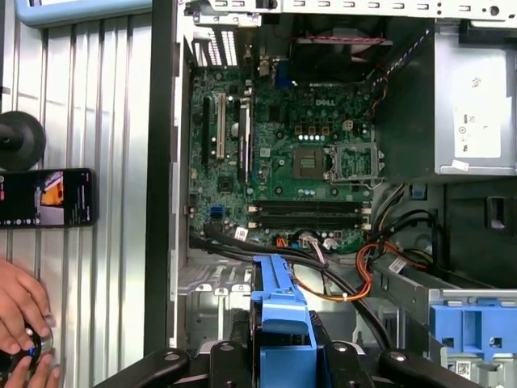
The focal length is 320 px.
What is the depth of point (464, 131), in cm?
29.4
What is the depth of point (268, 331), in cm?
12.1
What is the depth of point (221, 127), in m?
0.420
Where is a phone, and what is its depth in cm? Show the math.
Position in the image: (38, 198)
Opposite edges: (47, 169), (48, 227)
Apparent size = √((48 - 47)² + (227 - 169)²) = 58 px
Actual size ≈ 7.8 cm
Depth = focal length × actual size / apparent size = 320 × 7.8 / 58 = 43.0 cm
